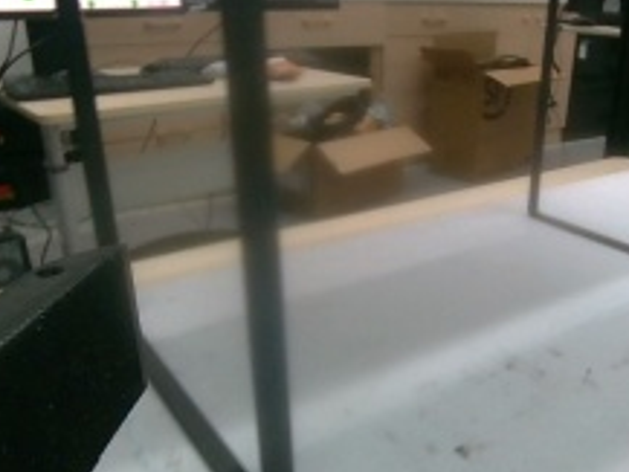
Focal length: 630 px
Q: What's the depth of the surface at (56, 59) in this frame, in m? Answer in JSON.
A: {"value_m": 1.596}
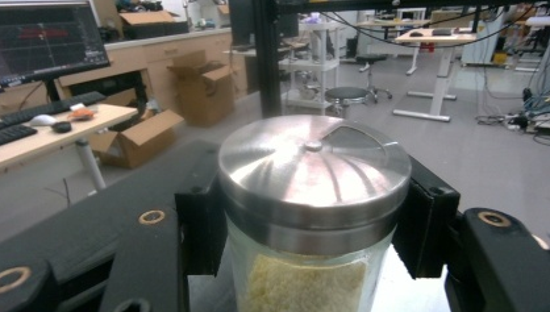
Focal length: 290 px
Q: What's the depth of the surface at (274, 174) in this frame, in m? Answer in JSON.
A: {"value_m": 0.072}
